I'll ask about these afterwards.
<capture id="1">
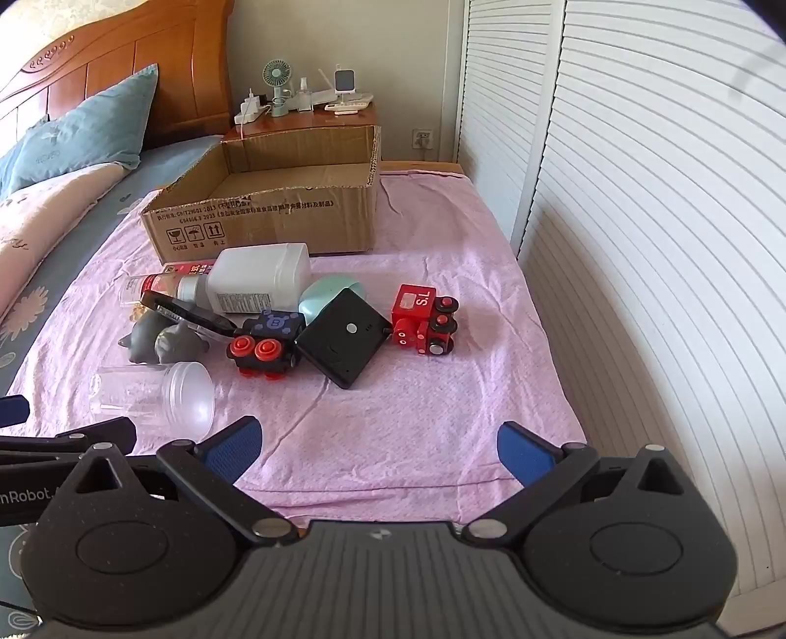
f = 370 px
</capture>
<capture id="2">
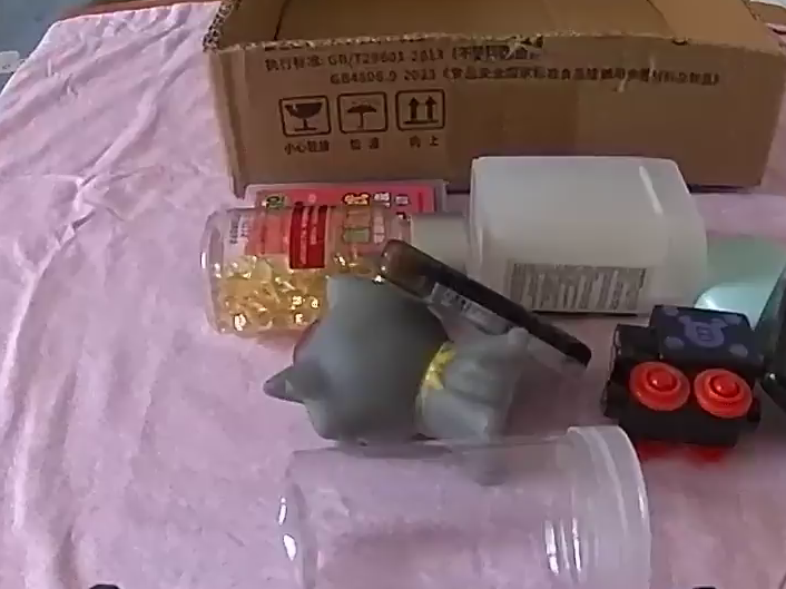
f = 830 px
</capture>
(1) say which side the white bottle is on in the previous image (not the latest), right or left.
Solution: left
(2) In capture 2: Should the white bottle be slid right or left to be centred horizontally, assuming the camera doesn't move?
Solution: left
